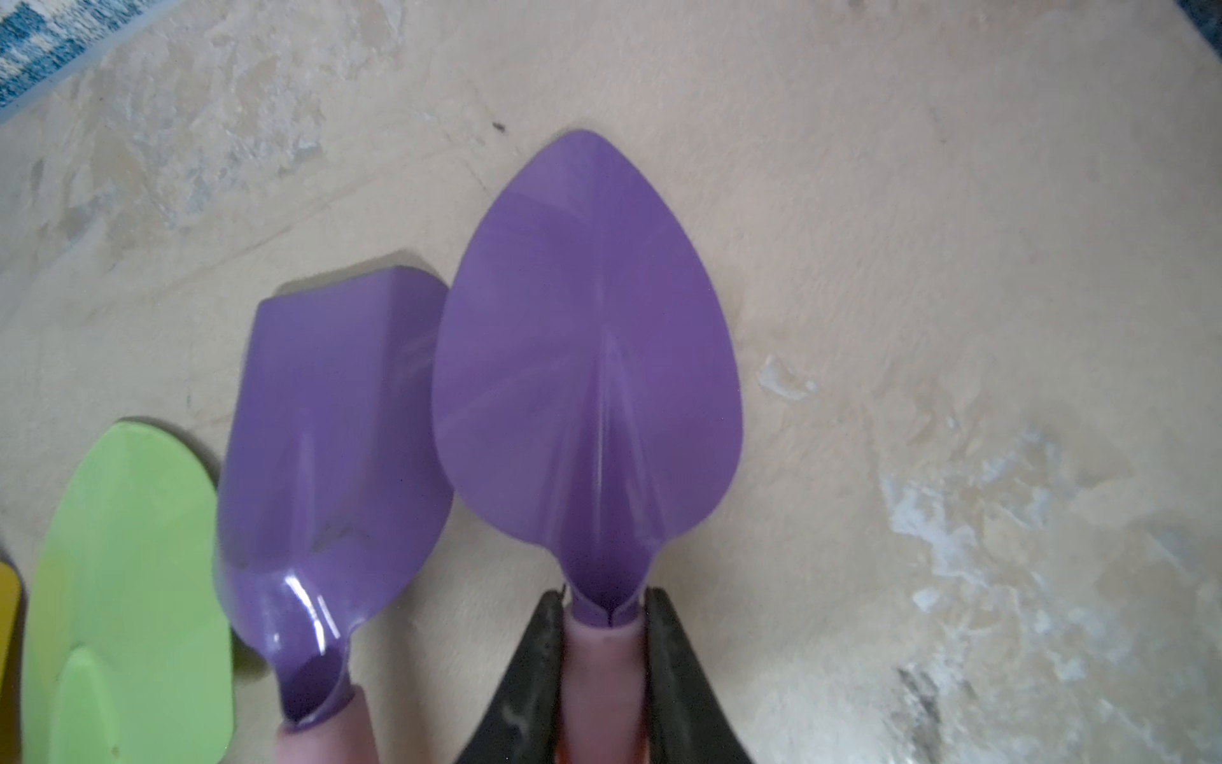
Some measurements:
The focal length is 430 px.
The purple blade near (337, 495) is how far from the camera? About 0.097 metres.
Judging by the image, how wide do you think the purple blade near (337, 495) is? I'd say 0.060 metres.
